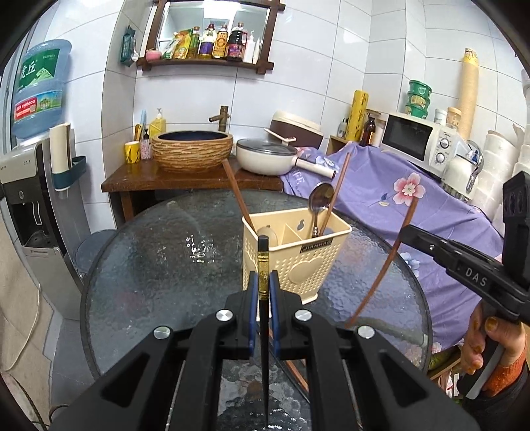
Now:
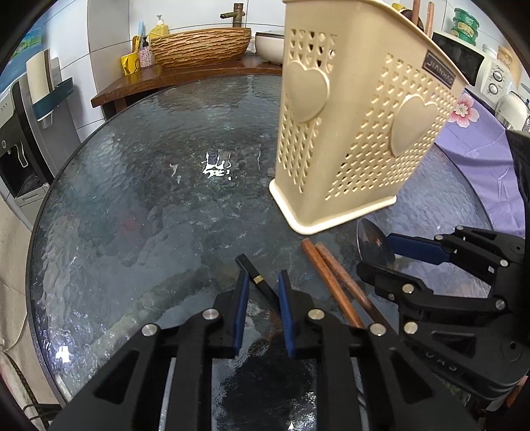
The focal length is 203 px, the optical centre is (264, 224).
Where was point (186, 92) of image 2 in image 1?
[184, 208]
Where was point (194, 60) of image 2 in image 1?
[187, 168]
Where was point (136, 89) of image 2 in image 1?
[140, 187]
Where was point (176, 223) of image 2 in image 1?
[192, 314]
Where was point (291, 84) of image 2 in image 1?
[246, 260]
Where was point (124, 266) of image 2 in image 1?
hidden
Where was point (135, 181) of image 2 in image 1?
[163, 286]
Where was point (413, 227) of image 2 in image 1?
[327, 312]
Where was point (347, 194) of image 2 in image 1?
hidden
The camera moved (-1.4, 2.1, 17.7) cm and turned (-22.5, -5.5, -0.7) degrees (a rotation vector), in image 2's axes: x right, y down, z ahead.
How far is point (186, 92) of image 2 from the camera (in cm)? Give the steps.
In image 1: (184, 208)
Lens distortion: too large to triangulate
Depth by eye ≈ 35.0 cm
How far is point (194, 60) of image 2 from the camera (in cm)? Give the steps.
In image 1: (187, 168)
Lens distortion: too large to triangulate
Depth by eye ≈ 47.5 cm
